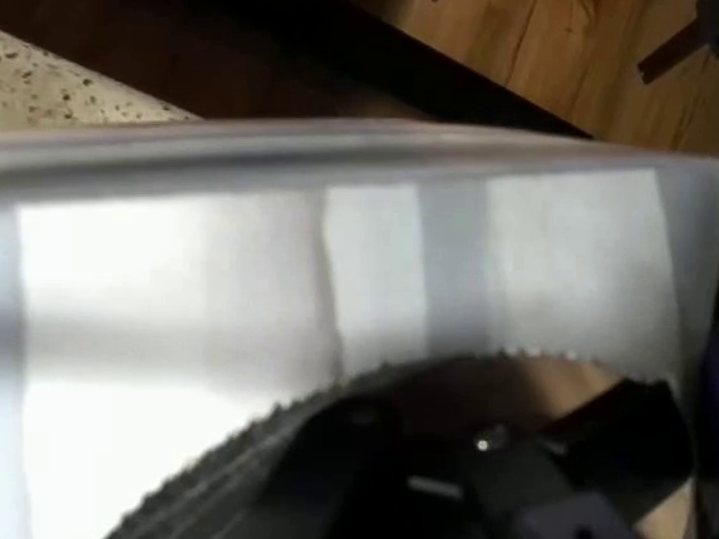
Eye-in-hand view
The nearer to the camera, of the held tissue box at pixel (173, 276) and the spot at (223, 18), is the held tissue box at pixel (173, 276).
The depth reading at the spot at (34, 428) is 13.7 cm.
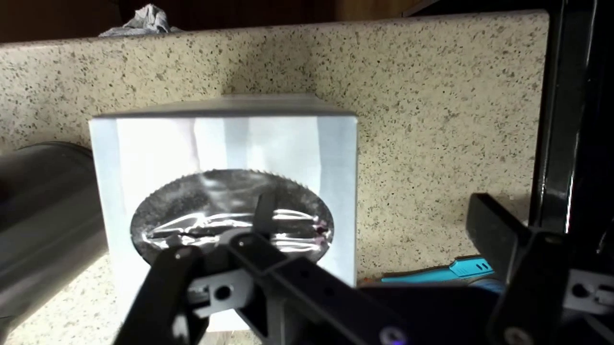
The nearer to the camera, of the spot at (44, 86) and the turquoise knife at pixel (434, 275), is the spot at (44, 86).
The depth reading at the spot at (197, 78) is 40.0 cm.
